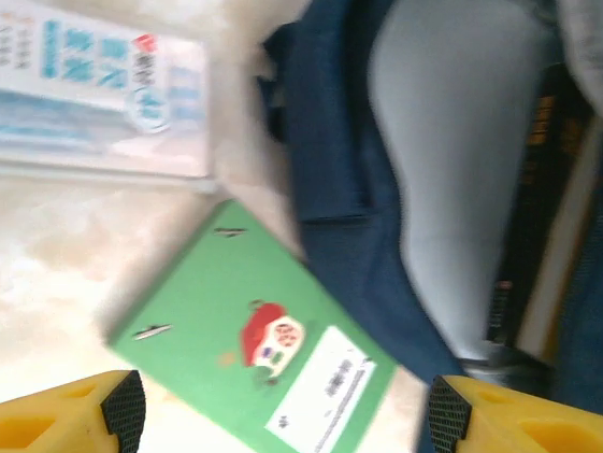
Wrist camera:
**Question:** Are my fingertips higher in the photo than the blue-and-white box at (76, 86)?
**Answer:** no

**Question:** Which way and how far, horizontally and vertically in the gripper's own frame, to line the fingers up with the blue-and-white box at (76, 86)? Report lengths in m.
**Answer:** left: 0.100 meters, up: 0.050 meters

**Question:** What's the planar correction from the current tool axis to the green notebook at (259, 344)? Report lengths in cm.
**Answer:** left: 1.4 centimeters, down: 7.0 centimeters

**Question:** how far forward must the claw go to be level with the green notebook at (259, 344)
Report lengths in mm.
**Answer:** approx. 100 millimeters

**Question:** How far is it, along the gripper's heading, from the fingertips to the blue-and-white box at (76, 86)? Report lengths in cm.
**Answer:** approx. 14.0 centimeters

